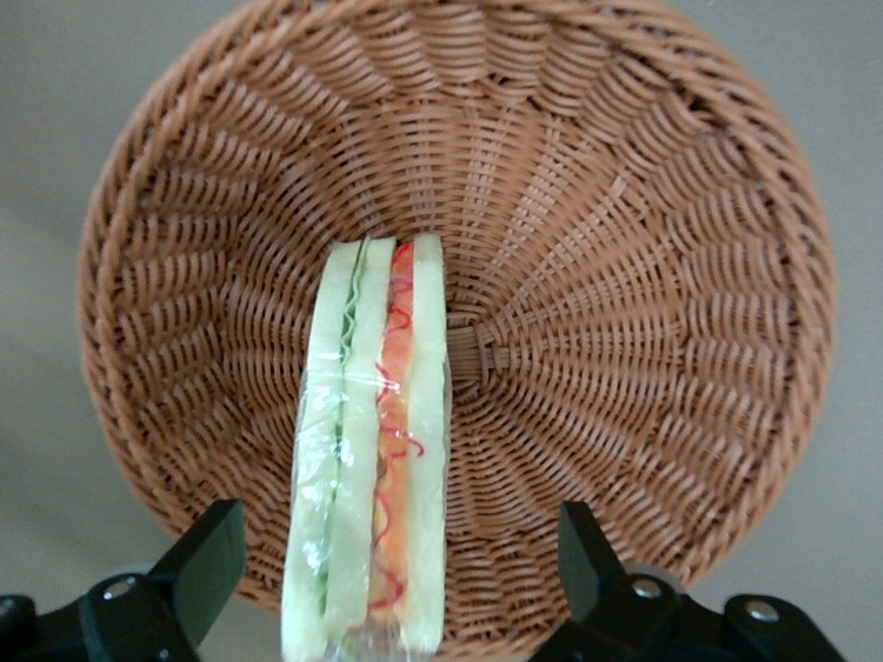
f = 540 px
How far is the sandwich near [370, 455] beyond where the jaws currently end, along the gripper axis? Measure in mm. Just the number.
12
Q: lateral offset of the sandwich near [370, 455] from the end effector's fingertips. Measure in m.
0.012 left
